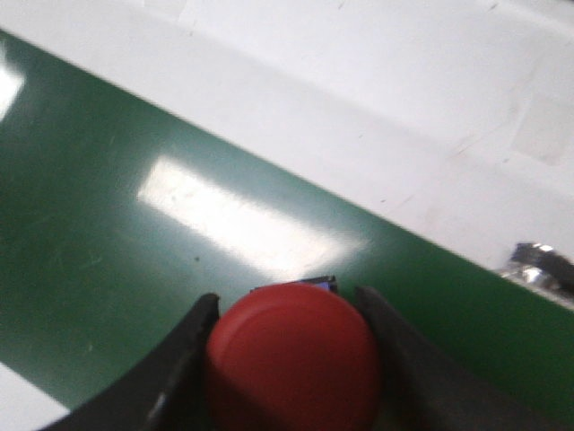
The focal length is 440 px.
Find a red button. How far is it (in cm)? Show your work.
Position in the image: (291, 359)
Edge pixels: (206, 356), (378, 356)
Size in the image = 378 − 206 = 172 px
True size ≈ 3.4 cm
Distance = focal length × true size / size in the image = 440 × 3.4 / 172 = 8.7 cm
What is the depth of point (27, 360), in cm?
21.6
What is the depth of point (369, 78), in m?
0.299
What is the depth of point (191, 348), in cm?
8.6
